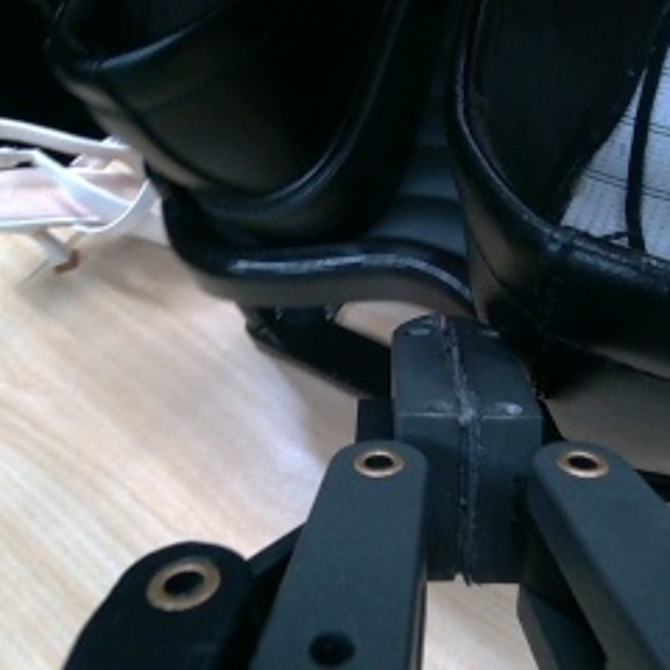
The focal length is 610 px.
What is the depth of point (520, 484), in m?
0.083
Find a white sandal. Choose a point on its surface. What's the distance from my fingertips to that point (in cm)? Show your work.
Where the fingertips would meet: at (443, 369), depth ≈ 11.2 cm
White sandal: at (32, 196), depth ≈ 36.4 cm
Forward = object depth − fingertip depth = 36.4 − 11.2 = 25.2 cm
Right of the fingertips ≈ -22.8 cm
Down from the fingertips ≈ -8.9 cm
Distance = √(forward² + right² + down²) = √(25.2² + (-22.8)² + (-8.9)²) = 35.1 cm
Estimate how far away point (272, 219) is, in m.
0.200
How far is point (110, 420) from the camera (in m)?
0.334
